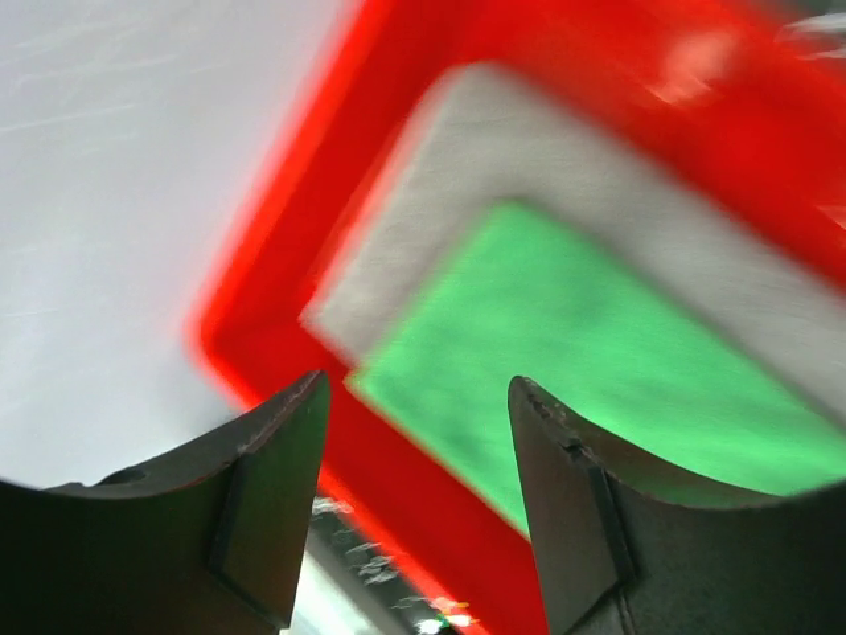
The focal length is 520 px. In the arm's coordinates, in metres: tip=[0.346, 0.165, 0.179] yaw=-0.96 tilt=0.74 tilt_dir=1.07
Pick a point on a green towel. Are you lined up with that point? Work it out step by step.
Green towel: at (533, 303)
Going straight down, the gripper lands at: (516, 308)
Gap right in the picture ≈ 0.009 m
Gap up in the picture ≈ 0.004 m
Picture right, in the arm's axes = (cos(yaw), sin(yaw)) = (cos(-0.96), sin(-0.96)) = (0.574, -0.819)
Picture up, in the arm's axes = (-sin(yaw), cos(yaw)) = (0.819, 0.574)
Move = gap right × picture right + gap up × picture up = 0.009 × (0.574, -0.819) + 0.004 × (0.819, 0.574) = (0.008, -0.005) m
New position = tip + move = (0.346, 0.165) + (0.008, -0.005) = (0.354, 0.160) m
Distance to move = √(0.008² + (-0.005)²) = 0.009 m
Lined up (within 0.02 m)? 0.009 < 0.02, so yes
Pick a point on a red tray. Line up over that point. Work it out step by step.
Red tray: at (694, 78)
Going straight down, the gripper lands at: (516, 308)
Gap right in the picture ≈ 0.074 m
Gap up in the picture ≈ 0.111 m
Picture right, in the arm's axes = (cos(yaw), sin(yaw)) = (cos(-0.96), sin(-0.96)) = (0.574, -0.819)
Picture up, in the arm's axes = (-sin(yaw), cos(yaw)) = (0.819, 0.574)
Move = gap right × picture right + gap up × picture up = 0.074 × (0.574, -0.819) + 0.111 × (0.819, 0.574) = (0.133, 0.003) m
New position = tip + move = (0.346, 0.165) + (0.133, 0.003) = (0.479, 0.168) m
Distance to move = √(0.133² + 0.003²) = 0.133 m
Lined up before the move (within 0.02 m)? 0.133 ≥ 0.02, so no
